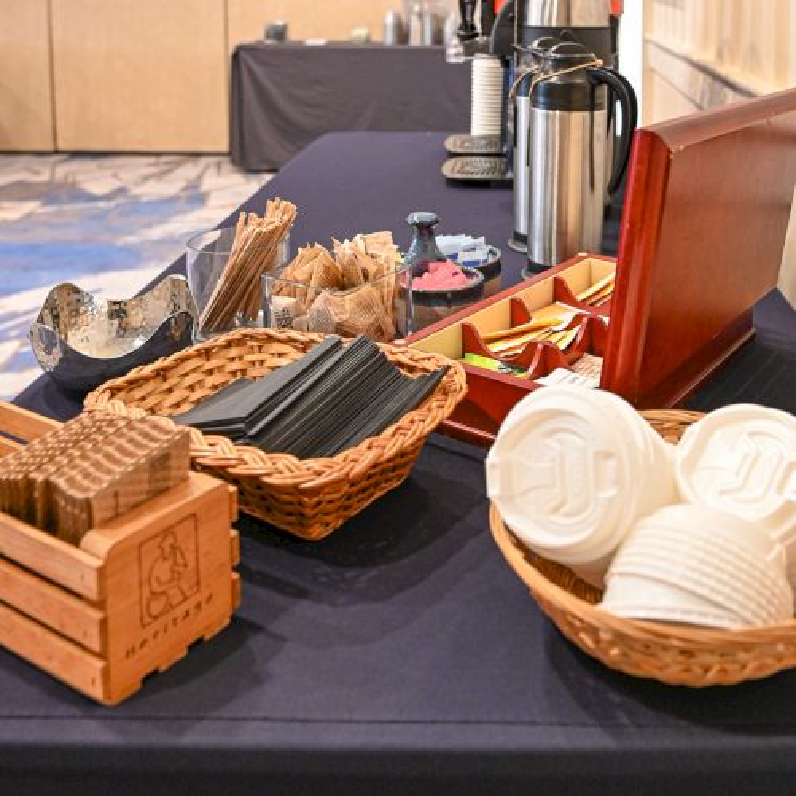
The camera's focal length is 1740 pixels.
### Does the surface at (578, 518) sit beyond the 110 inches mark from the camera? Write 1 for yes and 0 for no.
0

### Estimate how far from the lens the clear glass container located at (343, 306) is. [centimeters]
Close to 156 centimeters.

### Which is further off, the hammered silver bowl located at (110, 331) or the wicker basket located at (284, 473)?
Looks like the hammered silver bowl.

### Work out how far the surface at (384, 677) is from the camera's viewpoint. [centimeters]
I'd say 118 centimeters.

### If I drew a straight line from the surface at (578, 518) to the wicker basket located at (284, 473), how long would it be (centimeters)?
Close to 23 centimeters.

